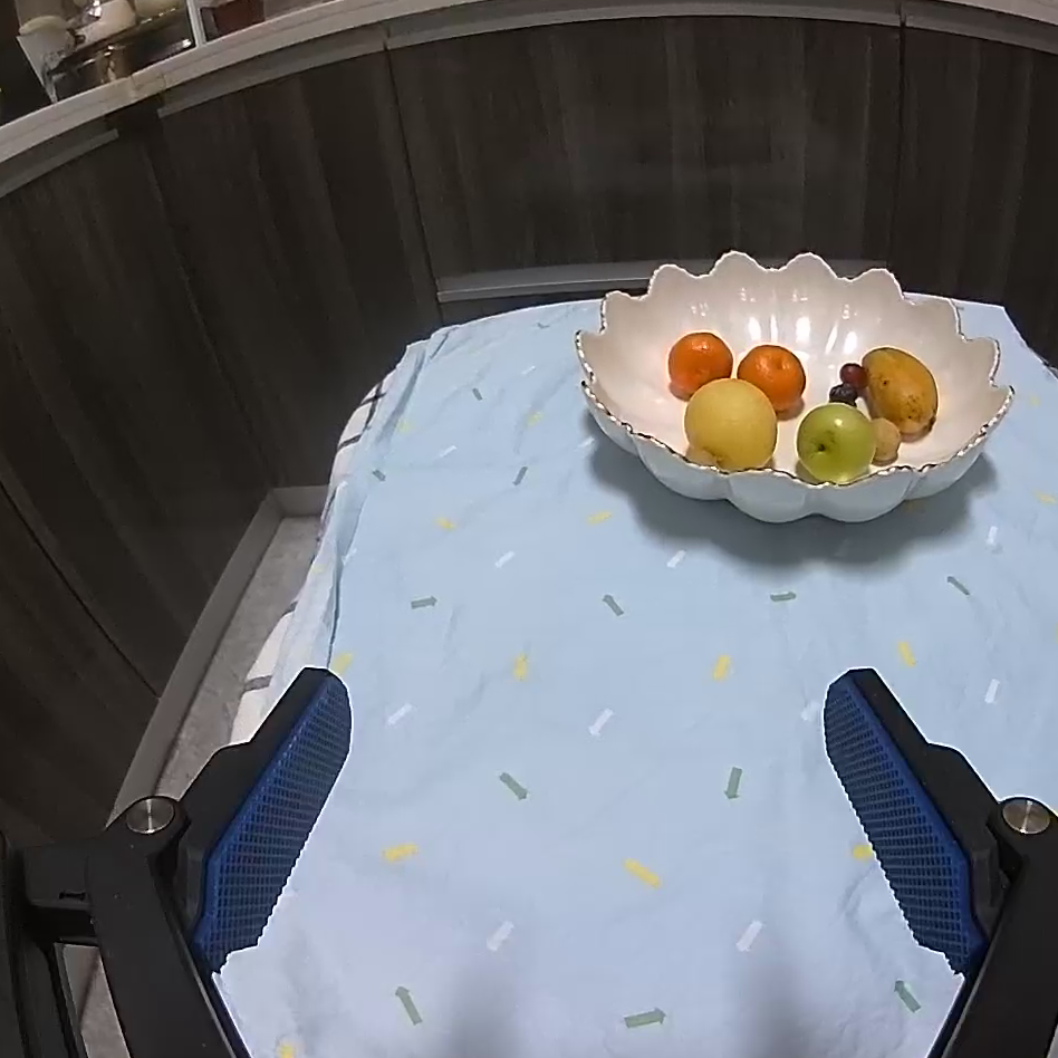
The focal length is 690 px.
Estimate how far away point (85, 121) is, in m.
0.566
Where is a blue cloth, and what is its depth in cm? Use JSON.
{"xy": [651, 681], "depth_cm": 31.2}
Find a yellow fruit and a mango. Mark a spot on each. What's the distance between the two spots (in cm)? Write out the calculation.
Yellow fruit: at (730, 423), depth ≈ 38.0 cm
Mango: at (902, 388), depth ≈ 40.8 cm
Offset across the image ≈ 12.6 cm
Depth offset = 40.8 - 38.0 = 2.8 cm
Total distance = sqrt(offset across the image^2 + depth offset^2) = sqrt(12.6^2 + 2.8^2) = 12.9 cm
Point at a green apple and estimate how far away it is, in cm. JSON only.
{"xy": [836, 443], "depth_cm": 37.0}
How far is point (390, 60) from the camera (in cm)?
64.6
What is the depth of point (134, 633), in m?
0.736
